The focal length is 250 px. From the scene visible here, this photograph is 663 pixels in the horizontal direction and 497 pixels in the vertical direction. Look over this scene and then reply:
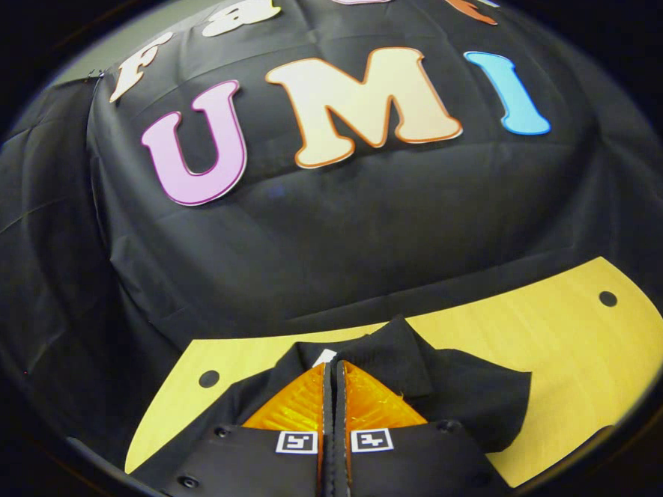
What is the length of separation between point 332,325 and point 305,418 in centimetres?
56.8

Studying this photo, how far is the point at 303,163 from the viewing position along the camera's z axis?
47.8 centimetres

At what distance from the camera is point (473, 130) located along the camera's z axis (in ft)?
1.359

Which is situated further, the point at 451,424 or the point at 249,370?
the point at 249,370

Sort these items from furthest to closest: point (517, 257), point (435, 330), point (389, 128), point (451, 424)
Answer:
point (517, 257), point (389, 128), point (435, 330), point (451, 424)

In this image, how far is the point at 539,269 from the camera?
1.667 ft

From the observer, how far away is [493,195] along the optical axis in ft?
1.517

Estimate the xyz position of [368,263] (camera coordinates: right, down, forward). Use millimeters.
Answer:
(85, 35, 549)

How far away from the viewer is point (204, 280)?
596mm

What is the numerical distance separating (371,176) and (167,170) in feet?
1.598

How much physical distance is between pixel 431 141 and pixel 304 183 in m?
0.283

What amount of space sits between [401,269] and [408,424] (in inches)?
19.70

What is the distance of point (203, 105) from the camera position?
0.426 m

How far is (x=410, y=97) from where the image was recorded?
40.8 cm

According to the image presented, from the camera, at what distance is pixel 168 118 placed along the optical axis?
0.434 m

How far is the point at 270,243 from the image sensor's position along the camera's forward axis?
54.5 cm

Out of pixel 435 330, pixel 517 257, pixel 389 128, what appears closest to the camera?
pixel 435 330

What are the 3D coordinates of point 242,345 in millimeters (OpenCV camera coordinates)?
(-190, 228, 461)

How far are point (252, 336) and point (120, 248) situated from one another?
0.548m

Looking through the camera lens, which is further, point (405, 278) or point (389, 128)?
point (405, 278)

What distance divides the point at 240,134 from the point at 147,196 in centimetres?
32.0

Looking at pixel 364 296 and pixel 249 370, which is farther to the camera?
pixel 364 296

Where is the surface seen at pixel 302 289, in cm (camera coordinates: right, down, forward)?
(-7.0, 10.9, 58.4)
